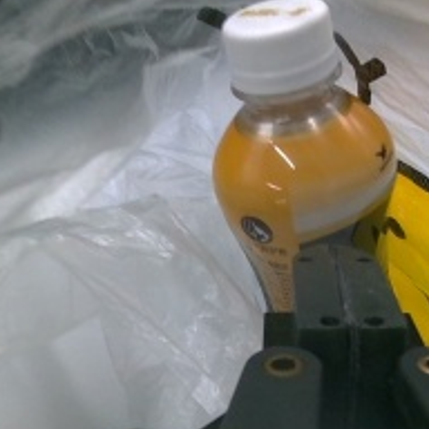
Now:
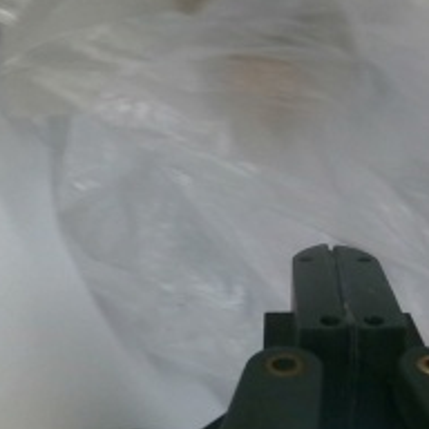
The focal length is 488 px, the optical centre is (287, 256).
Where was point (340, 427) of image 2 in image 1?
on the gripper
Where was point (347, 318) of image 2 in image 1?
on the gripper
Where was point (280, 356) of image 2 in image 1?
on the gripper
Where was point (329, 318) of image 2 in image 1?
on the gripper
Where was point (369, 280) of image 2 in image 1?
on the gripper
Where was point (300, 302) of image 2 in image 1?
on the gripper
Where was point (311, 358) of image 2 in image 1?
on the gripper
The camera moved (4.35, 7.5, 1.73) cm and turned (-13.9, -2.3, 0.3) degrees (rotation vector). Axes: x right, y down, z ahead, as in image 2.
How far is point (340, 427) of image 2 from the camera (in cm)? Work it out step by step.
In image 1: it moves with the camera, so can't triangulate
Depth ~ 8.0 cm
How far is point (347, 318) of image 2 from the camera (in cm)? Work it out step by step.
In image 1: it moves with the camera, so can't triangulate
Depth ~ 8.3 cm
